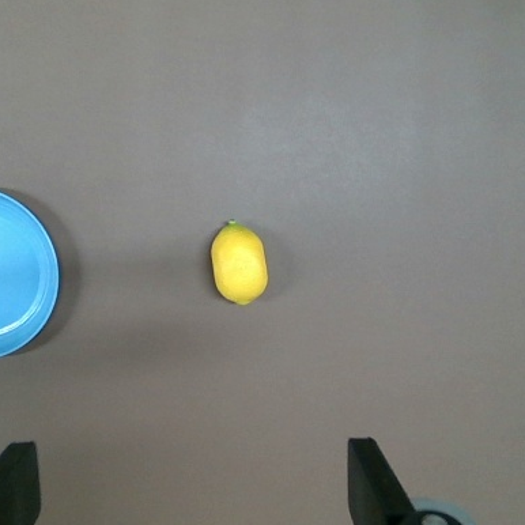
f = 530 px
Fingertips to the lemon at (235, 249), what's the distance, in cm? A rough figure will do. ~40 cm.
